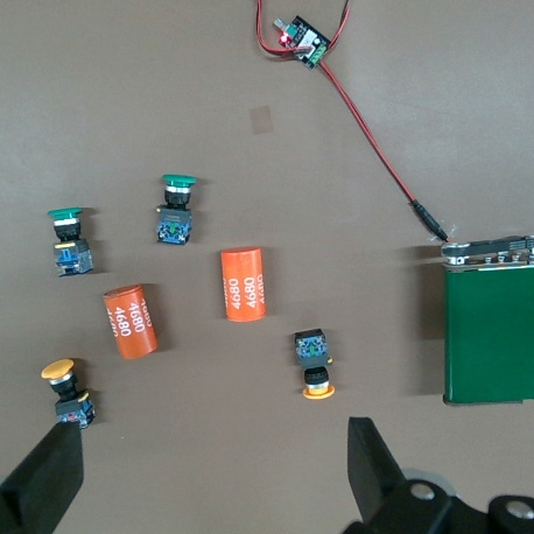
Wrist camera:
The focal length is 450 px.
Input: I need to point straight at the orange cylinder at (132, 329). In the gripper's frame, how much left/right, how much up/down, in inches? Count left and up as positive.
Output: (4.8, -2.0)
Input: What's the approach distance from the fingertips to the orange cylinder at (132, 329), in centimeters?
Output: 35.4
